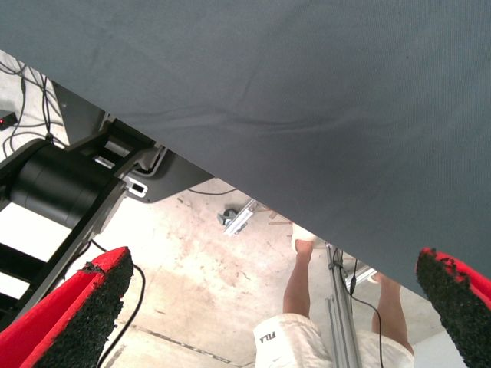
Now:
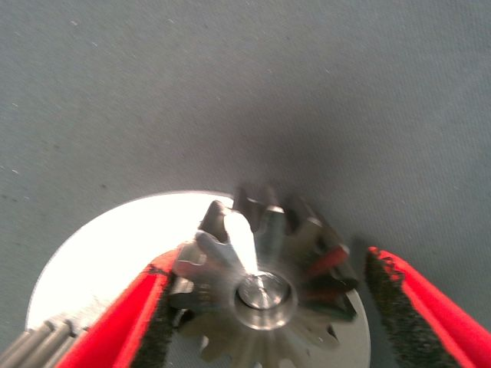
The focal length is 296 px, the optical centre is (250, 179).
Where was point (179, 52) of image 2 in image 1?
out of view
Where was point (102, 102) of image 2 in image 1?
out of view
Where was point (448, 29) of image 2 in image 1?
out of view
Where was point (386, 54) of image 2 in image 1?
out of view
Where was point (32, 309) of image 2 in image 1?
out of view
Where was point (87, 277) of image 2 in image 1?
out of view
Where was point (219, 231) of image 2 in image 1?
out of view
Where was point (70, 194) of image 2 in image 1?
out of view
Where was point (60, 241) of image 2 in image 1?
out of view
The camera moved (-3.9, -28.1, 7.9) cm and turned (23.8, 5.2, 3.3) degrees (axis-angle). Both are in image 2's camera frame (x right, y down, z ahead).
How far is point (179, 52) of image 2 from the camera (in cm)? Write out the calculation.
Match in image 1: out of view, so can't triangulate
Depth ~ 9.9 cm
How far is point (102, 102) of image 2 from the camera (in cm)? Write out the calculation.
Match in image 1: out of view, so can't triangulate
Depth ~ 10.3 cm
